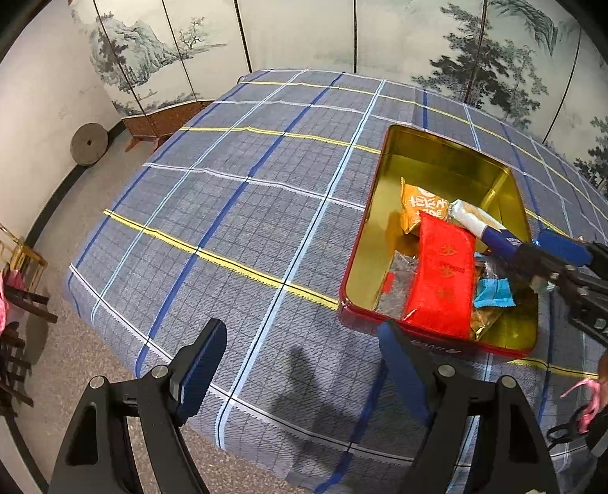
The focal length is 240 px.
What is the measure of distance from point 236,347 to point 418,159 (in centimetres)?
30.4

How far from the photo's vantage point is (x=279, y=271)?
0.715 feet

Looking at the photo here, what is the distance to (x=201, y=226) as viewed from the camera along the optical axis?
254 millimetres

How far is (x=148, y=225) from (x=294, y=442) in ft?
0.96

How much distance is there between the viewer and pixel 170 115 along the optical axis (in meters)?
1.32

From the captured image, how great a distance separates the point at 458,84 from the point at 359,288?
1007 mm

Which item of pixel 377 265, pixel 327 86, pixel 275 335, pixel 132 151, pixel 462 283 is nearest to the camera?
pixel 462 283

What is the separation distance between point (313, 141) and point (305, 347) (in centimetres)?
27.0

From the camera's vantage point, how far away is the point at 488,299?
15.2 cm

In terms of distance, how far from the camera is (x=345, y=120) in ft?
1.15

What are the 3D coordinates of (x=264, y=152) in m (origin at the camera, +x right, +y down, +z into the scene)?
(-0.055, -0.133, 0.315)

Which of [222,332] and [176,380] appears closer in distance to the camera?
[176,380]

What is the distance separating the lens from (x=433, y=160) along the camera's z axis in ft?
0.89

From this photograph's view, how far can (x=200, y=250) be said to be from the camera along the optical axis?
0.779 feet

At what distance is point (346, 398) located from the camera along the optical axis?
6.11 inches

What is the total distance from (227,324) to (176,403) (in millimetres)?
140

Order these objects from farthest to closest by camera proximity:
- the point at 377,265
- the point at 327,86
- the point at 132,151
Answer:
1. the point at 132,151
2. the point at 327,86
3. the point at 377,265

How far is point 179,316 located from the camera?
19.9 cm

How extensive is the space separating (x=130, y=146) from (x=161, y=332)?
2.33 meters

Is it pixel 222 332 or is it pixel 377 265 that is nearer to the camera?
pixel 222 332

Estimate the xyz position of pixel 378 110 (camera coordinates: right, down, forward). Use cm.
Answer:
(13.3, -24.5, 36.7)

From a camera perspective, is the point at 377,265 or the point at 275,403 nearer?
the point at 275,403

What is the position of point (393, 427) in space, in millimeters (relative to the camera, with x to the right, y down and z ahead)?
(70, 139, 138)
